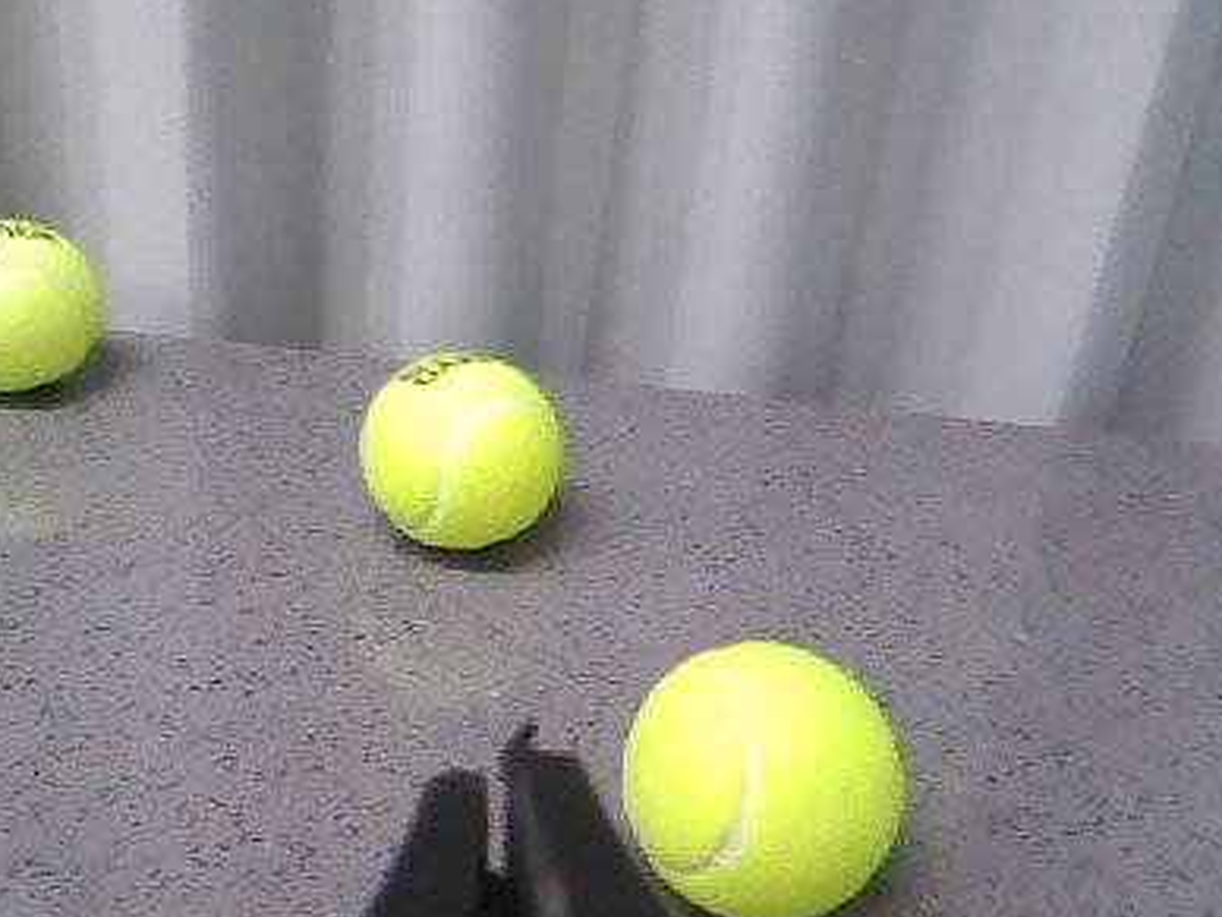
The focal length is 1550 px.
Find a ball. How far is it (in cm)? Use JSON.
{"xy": [763, 783], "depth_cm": 35.3}
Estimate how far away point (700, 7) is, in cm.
62.8
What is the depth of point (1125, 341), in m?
0.68
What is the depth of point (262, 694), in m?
0.45
